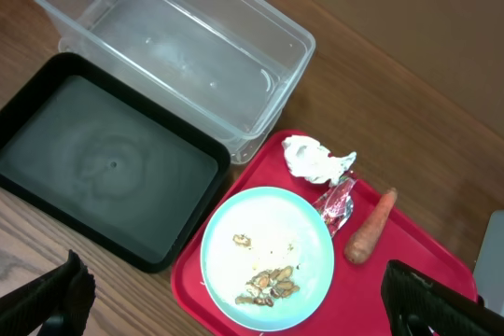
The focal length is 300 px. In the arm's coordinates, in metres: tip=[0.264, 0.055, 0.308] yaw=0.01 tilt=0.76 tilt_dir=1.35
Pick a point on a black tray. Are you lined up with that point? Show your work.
Black tray: pixel (82, 147)
Going straight down, the gripper lands at: (184, 259)
Error right in the picture ≈ -0.144 m
Error up in the picture ≈ 0.142 m
Picture right, in the arm's axes = (cos(yaw), sin(yaw)) = (cos(0.01), sin(0.01)) = (1.000, 0.010)
Picture up, in the arm's axes = (-sin(yaw), cos(yaw)) = (-0.010, 1.000)
Move = error right × picture right + error up × picture up = -0.144 × (1.000, 0.010) + 0.142 × (-0.010, 1.000) = (-0.145, 0.141) m
New position = tip + move = (0.264, 0.055) + (-0.145, 0.141) = (0.119, 0.196) m
Length of the move = √((-0.145)² + 0.141²) = 0.202 m
Lined up (within 0.02 m)? 0.202 ≥ 0.02, so no
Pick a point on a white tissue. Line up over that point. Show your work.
White tissue: pixel (315, 166)
Going straight down, the gripper lands at: (184, 259)
Error right in the picture ≈ 0.178 m
Error up in the picture ≈ 0.131 m
Picture right, in the arm's axes = (cos(yaw), sin(yaw)) = (cos(0.01), sin(0.01)) = (1.000, 0.010)
Picture up, in the arm's axes = (-sin(yaw), cos(yaw)) = (-0.010, 1.000)
Move = error right × picture right + error up × picture up = 0.178 × (1.000, 0.010) + 0.131 × (-0.010, 1.000) = (0.177, 0.133) m
New position = tip + move = (0.264, 0.055) + (0.177, 0.133) = (0.441, 0.188) m
Length of the move = √(0.177² + 0.133²) = 0.221 m
Lined up to begin with (within 0.02 m)? 0.221 ≥ 0.02, so no
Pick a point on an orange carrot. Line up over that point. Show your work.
Orange carrot: pixel (360, 246)
Going straight down, the gripper lands at: (184, 259)
Error right in the picture ≈ 0.239 m
Error up in the picture ≈ 0.020 m
Picture right, in the arm's axes = (cos(yaw), sin(yaw)) = (cos(0.01), sin(0.01)) = (1.000, 0.010)
Picture up, in the arm's axes = (-sin(yaw), cos(yaw)) = (-0.010, 1.000)
Move = error right × picture right + error up × picture up = 0.239 × (1.000, 0.010) + 0.020 × (-0.010, 1.000) = (0.239, 0.022) m
New position = tip + move = (0.264, 0.055) + (0.239, 0.022) = (0.503, 0.077) m
Length of the move = √(0.239² + 0.022²) = 0.240 m
Lined up to begin with (within 0.02 m)? 0.240 ≥ 0.02, so no
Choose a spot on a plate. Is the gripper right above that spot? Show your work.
Plate: pixel (267, 214)
Going straight down, the gripper lands at: (184, 259)
Error right in the picture ≈ 0.112 m
Error up in the picture ≈ 0.063 m
Picture right, in the arm's axes = (cos(yaw), sin(yaw)) = (cos(0.01), sin(0.01)) = (1.000, 0.010)
Picture up, in the arm's axes = (-sin(yaw), cos(yaw)) = (-0.010, 1.000)
Move = error right × picture right + error up × picture up = 0.112 × (1.000, 0.010) + 0.063 × (-0.010, 1.000) = (0.111, 0.064) m
New position = tip + move = (0.264, 0.055) + (0.111, 0.064) = (0.375, 0.119) m
Length of the move = √(0.111² + 0.064²) = 0.128 m
Lined up (within 0.02 m)? 0.128 ≥ 0.02, so no
